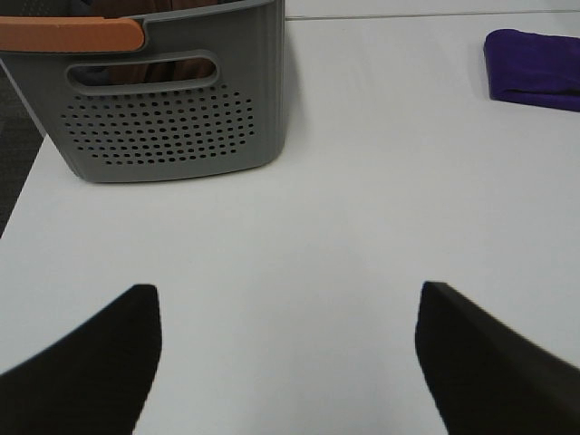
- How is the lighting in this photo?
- Bright and fairly even
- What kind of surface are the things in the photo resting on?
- They are resting on a plain, smooth white tabletop.
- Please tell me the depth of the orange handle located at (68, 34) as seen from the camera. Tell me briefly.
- The orange handle located at (68, 34) is at a depth of 32.4cm.
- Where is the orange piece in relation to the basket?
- The orange piece is at the top of the basket, lying across its near side above the handle opening.
